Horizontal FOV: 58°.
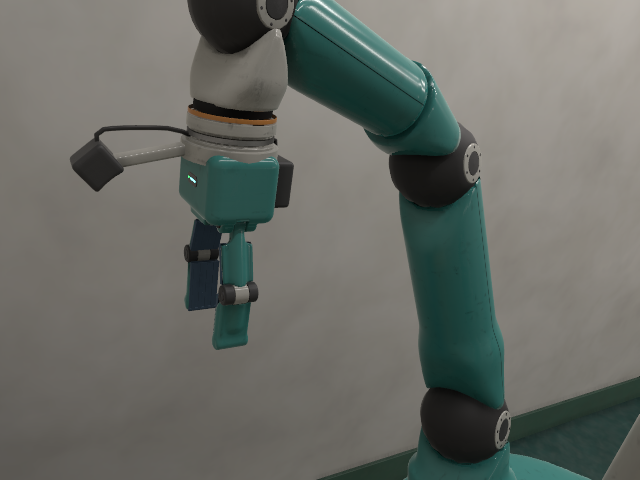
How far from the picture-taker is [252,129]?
38.4cm

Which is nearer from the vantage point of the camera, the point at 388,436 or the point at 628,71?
the point at 628,71

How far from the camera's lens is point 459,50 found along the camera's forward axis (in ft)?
4.223

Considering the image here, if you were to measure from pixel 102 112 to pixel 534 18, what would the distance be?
100.0 cm

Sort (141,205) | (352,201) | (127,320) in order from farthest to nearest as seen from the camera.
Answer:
(352,201), (127,320), (141,205)

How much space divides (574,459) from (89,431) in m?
1.937

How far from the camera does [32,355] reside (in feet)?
3.678

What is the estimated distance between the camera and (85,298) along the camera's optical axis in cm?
112.0

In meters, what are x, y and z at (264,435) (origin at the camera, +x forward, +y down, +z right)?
(1.582, 0.538, -0.153)

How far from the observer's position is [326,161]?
1.250 meters

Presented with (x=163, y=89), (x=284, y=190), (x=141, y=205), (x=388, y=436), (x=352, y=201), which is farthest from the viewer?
(x=388, y=436)

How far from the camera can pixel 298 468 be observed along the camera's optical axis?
1.734 m

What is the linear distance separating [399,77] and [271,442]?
1354mm

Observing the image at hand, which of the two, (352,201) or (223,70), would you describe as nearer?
(223,70)

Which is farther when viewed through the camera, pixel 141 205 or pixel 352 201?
pixel 352 201

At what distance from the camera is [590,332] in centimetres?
227.3

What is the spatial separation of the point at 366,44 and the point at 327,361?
4.038 feet

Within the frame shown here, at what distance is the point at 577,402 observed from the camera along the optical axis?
2.504 metres

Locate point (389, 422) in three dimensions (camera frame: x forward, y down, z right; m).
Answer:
(1.862, 0.591, 0.225)

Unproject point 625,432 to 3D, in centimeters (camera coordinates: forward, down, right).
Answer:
(256.9, 86.0, 136.6)

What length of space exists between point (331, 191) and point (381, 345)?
56.5 cm

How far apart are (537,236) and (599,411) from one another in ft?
4.446

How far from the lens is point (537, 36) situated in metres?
1.384
